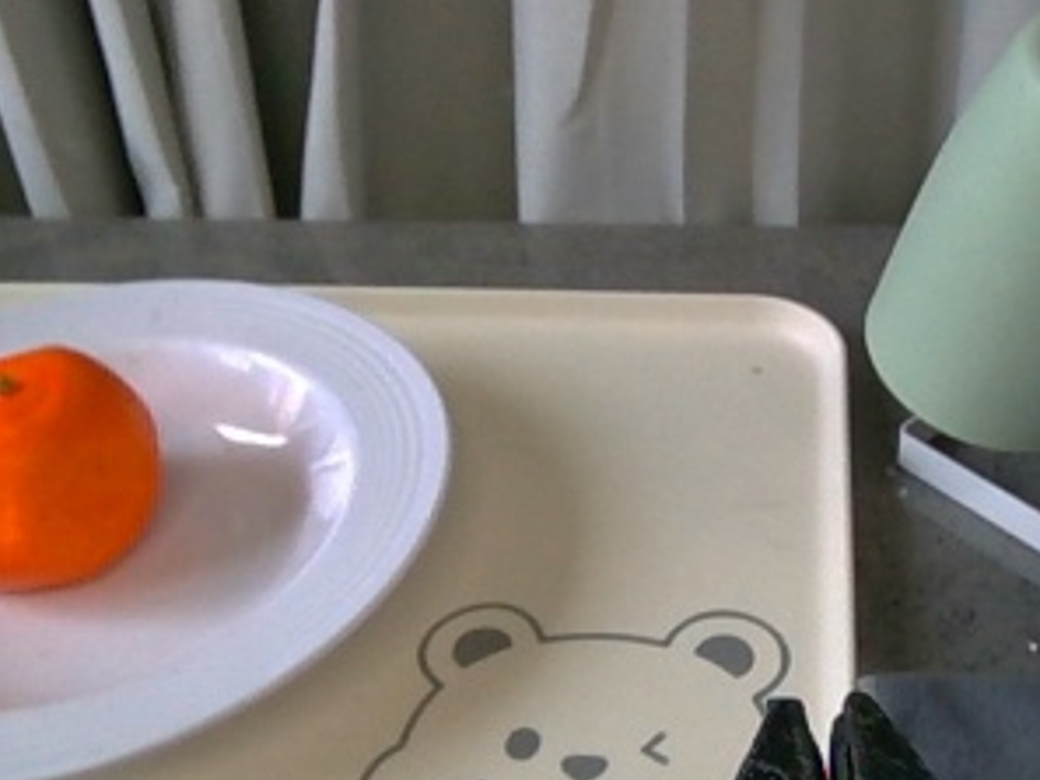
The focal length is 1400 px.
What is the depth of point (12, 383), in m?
0.391
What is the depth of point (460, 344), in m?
0.532
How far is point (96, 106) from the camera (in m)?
0.595
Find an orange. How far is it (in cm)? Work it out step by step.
Location: (22, 459)
Edge pixels: (21, 355), (21, 589)
Size in pixels = 589 - 355 = 234 px
Actual size ≈ 6.7 cm
Distance from the camera = focal length × actual size / size in pixels = 1400 × 6.7 / 234 = 40.1 cm
